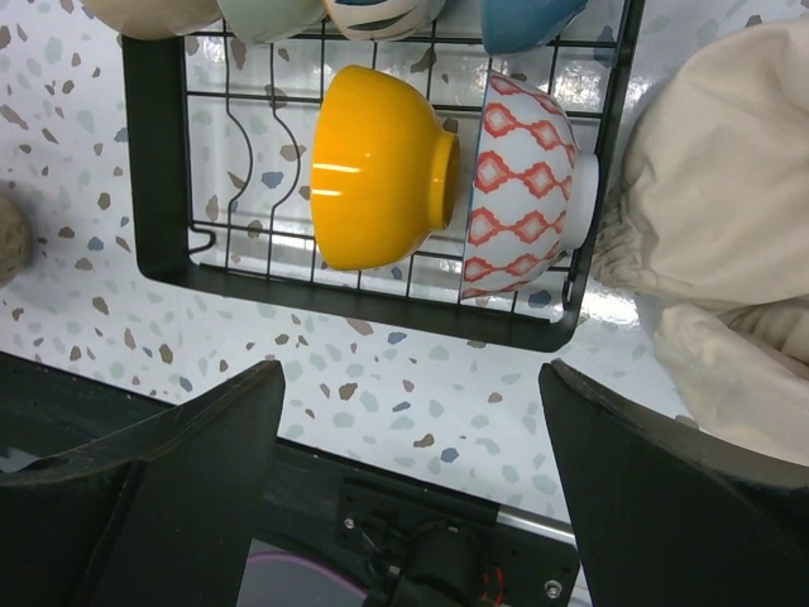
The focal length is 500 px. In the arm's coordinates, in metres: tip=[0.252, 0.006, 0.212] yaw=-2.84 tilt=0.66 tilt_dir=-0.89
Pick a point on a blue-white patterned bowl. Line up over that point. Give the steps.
Blue-white patterned bowl: pixel (363, 19)
Going straight down, the gripper lands at: (469, 295)
Offset right in the picture ≈ -0.058 m
Offset up in the picture ≈ 0.128 m
Picture right, in the arm's axes = (cos(yaw), sin(yaw)) = (cos(-2.84), sin(-2.84)) = (-0.955, -0.297)
Picture up, in the arm's axes = (-sin(yaw), cos(yaw)) = (0.297, -0.955)
Move = offset right · picture right + offset up · picture up = -0.058 · (-0.955, -0.297) + 0.128 · (0.297, -0.955) = (0.093, -0.105) m
Goal = tip + move = (0.252, 0.006) + (0.093, -0.105) = (0.345, -0.099) m
Distance to move = √(0.093² + (-0.105)²) = 0.140 m
Lined up to begin with (within 0.02 m)? 0.140 ≥ 0.02, so no
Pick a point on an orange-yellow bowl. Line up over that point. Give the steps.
Orange-yellow bowl: pixel (383, 157)
Going straight down, the gripper lands at: (469, 295)
Offset right in the picture ≈ -0.041 m
Offset up in the picture ≈ 0.064 m
Picture right, in the arm's axes = (cos(yaw), sin(yaw)) = (cos(-2.84), sin(-2.84)) = (-0.955, -0.297)
Picture up, in the arm's axes = (-sin(yaw), cos(yaw)) = (0.297, -0.955)
Move = offset right · picture right + offset up · picture up = -0.041 · (-0.955, -0.297) + 0.064 · (0.297, -0.955) = (0.058, -0.049) m
Goal = tip + move = (0.252, 0.006) + (0.058, -0.049) = (0.310, -0.043) m
Distance to move = √(0.058² + (-0.049)²) = 0.076 m
Lined up to begin with (within 0.02 m)? 0.076 ≥ 0.02, so no
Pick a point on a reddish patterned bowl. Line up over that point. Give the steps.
Reddish patterned bowl: pixel (535, 189)
Going straight down, the gripper lands at: (469, 295)
Offset right in the picture ≈ 0.029 m
Offset up in the picture ≈ 0.051 m
Picture right, in the arm's axes = (cos(yaw), sin(yaw)) = (cos(-2.84), sin(-2.84)) = (-0.955, -0.297)
Picture up, in the arm's axes = (-sin(yaw), cos(yaw)) = (0.297, -0.955)
Move = offset right · picture right + offset up · picture up = 0.029 · (-0.955, -0.297) + 0.051 · (0.297, -0.955) = (-0.013, -0.057) m
Goal = tip + move = (0.252, 0.006) + (-0.013, -0.057) = (0.239, -0.051) m
Distance to move = √((-0.013)² + (-0.057)²) = 0.058 m
Lined up to begin with (within 0.02 m)? 0.058 ≥ 0.02, so no
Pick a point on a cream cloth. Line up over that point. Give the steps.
Cream cloth: pixel (705, 221)
Going straight down, the gripper lands at: (469, 295)
Offset right in the picture ≈ 0.108 m
Offset up in the picture ≈ 0.035 m
Picture right, in the arm's axes = (cos(yaw), sin(yaw)) = (cos(-2.84), sin(-2.84)) = (-0.955, -0.297)
Picture up, in the arm's axes = (-sin(yaw), cos(yaw)) = (0.297, -0.955)
Move = offset right · picture right + offset up · picture up = 0.108 · (-0.955, -0.297) + 0.035 · (0.297, -0.955) = (-0.093, -0.066) m
Goal = tip + move = (0.252, 0.006) + (-0.093, -0.066) = (0.159, -0.060) m
Distance to move = √((-0.093)² + (-0.066)²) = 0.114 m
Lined up to begin with (within 0.02 m)? 0.114 ≥ 0.02, so no
